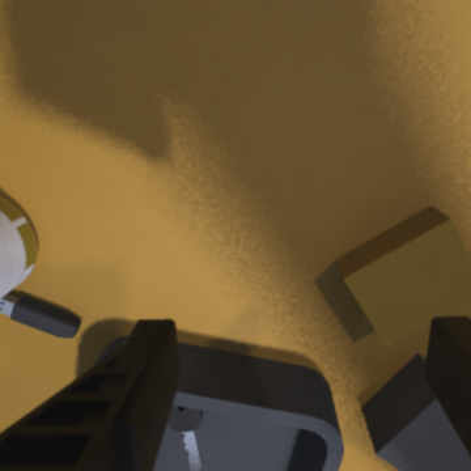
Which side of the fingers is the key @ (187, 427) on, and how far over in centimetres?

left by 5.3 cm

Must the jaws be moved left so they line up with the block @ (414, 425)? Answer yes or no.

no

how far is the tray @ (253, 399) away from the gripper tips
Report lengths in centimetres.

10.8 cm

